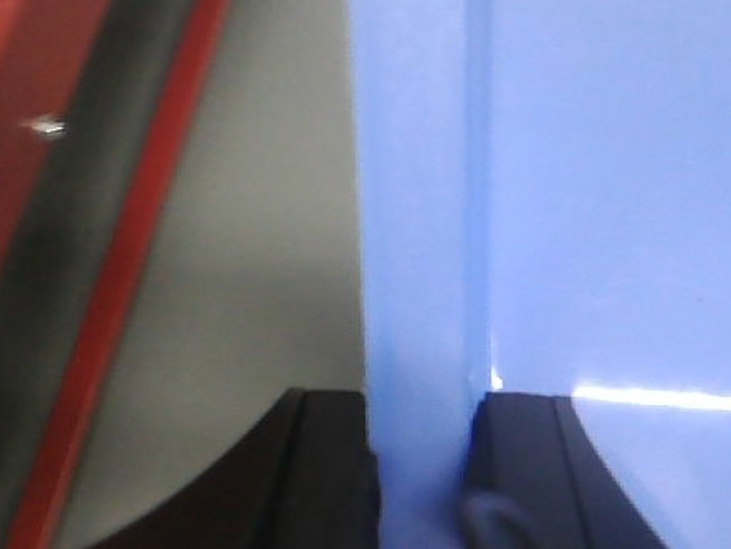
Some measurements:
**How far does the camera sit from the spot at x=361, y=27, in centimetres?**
About 10.0 centimetres.

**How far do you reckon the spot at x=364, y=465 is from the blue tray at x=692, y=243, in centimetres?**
About 7.5 centimetres.

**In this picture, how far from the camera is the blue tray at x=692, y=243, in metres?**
About 0.138 metres.

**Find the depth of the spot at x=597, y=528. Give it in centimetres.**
About 8.3 centimetres.

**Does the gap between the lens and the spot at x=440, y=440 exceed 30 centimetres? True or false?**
False.

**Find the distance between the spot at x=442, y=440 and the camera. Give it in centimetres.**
About 11.0 centimetres.

